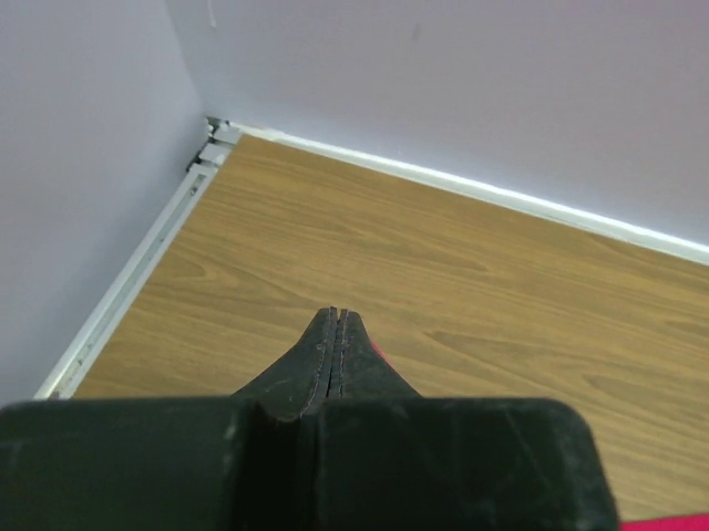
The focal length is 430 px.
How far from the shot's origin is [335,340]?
112 millimetres

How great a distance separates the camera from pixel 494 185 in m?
0.413

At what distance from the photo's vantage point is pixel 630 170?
353 mm

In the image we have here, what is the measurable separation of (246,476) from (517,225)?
0.389m

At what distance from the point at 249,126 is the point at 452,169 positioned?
0.211 metres

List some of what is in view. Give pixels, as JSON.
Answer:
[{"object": "red t-shirt", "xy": [680, 524]}]

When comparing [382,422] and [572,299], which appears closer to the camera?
[382,422]

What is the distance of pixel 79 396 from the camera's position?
0.999 ft

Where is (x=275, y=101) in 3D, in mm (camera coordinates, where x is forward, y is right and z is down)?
(415, -79, -164)

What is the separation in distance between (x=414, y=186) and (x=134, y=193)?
25.8 centimetres

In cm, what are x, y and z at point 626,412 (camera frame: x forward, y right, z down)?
(31.3, 19.6, 10.3)

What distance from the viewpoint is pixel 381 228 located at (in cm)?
38.4

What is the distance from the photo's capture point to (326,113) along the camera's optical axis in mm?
407

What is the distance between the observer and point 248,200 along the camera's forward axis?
394 mm

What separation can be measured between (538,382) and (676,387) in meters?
0.105

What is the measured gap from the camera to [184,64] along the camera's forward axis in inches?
16.03

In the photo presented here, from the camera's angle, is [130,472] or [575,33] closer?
[130,472]

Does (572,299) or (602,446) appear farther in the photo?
(572,299)
